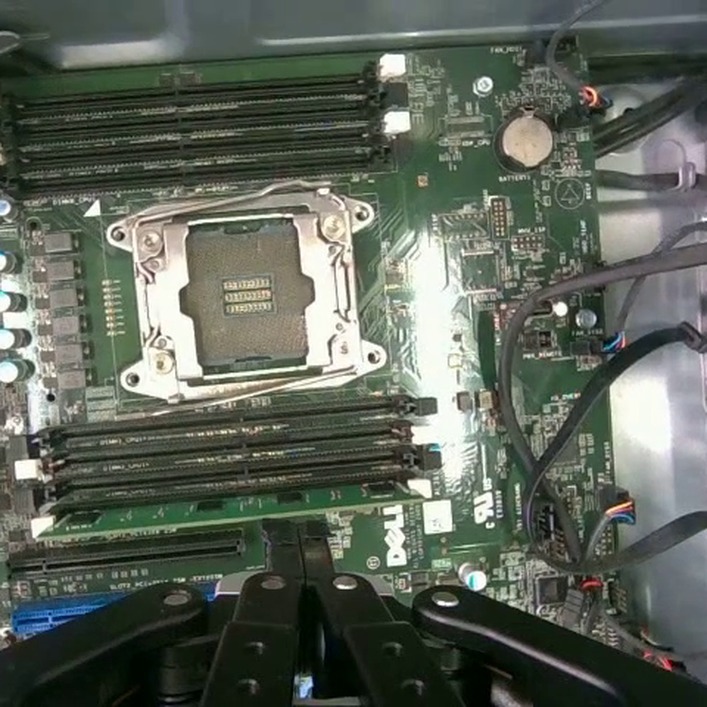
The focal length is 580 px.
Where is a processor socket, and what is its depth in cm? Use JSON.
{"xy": [246, 279], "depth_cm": 22.4}
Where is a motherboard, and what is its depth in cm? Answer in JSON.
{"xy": [183, 308], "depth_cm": 22.2}
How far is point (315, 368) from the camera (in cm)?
22.6
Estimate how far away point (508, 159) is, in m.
0.225
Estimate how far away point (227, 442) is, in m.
0.225
